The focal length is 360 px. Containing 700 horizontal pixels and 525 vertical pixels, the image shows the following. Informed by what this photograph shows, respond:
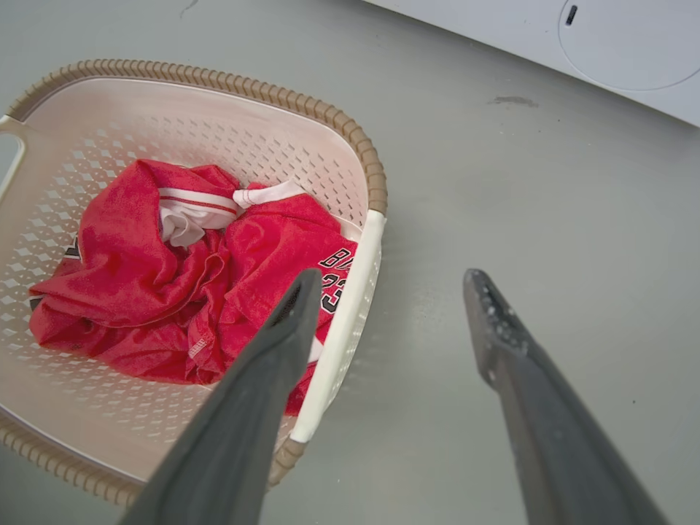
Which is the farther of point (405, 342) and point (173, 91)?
point (405, 342)

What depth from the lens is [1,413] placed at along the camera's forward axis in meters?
0.23

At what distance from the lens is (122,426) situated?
0.25m

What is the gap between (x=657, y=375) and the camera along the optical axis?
0.30 metres

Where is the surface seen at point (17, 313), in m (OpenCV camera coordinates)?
(-0.284, 0.044, 0.324)

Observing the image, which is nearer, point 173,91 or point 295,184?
point 173,91

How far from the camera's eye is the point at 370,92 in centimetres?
42.0

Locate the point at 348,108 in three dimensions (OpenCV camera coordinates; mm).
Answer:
(-2, -180, 419)

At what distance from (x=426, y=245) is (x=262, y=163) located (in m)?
0.17

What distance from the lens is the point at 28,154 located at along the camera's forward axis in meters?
0.32

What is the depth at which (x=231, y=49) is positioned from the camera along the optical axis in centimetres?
46.9

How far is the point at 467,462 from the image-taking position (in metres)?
0.31

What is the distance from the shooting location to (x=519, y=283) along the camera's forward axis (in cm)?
34.0

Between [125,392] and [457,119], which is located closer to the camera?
[125,392]

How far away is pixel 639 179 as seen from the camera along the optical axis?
1.124ft

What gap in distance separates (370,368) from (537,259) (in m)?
0.20

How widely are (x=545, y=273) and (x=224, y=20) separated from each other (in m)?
0.51

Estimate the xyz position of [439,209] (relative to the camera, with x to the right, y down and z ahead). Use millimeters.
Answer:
(94, -57, 373)

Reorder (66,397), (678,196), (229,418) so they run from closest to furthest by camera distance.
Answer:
(229,418)
(66,397)
(678,196)

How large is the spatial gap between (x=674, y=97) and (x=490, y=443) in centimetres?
34.7

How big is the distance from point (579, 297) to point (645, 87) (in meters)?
0.20

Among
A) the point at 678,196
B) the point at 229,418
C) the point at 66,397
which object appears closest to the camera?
the point at 229,418

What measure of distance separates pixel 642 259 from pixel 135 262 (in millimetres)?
470
